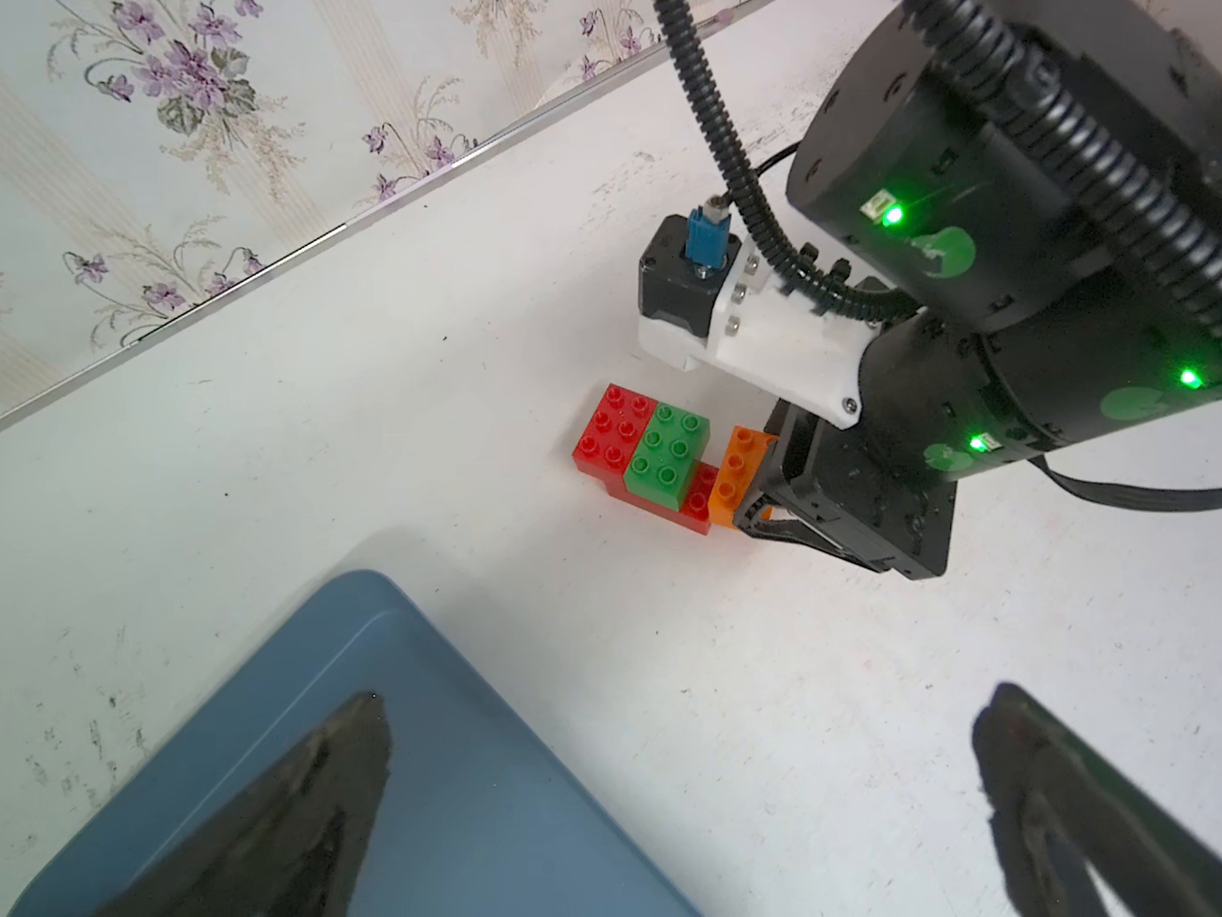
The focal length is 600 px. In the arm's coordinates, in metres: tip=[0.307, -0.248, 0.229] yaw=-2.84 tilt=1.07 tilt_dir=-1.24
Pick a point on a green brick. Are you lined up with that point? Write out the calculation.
Green brick: at (676, 432)
Where the gripper would land if lowered vertically: (717, 779)
Offset right in the image ≈ -0.017 m
Offset up in the image ≈ 0.152 m
Image right, in the arm's axes = (cos(yaw), sin(yaw)) = (cos(-2.84), sin(-2.84)) = (-0.955, -0.297)
Image up, in the arm's axes = (-sin(yaw), cos(yaw)) = (0.297, -0.955)
Move = offset right · image right + offset up · image up = -0.017 · (-0.955, -0.297) + 0.152 · (0.297, -0.955) = (0.061, -0.140) m
Goal = tip + move = (0.307, -0.248) + (0.061, -0.140) = (0.368, -0.388) m
Distance to move = √(0.061² + (-0.140)²) = 0.153 m
Lined up (within 0.02 m)? 0.153 ≥ 0.02, so no
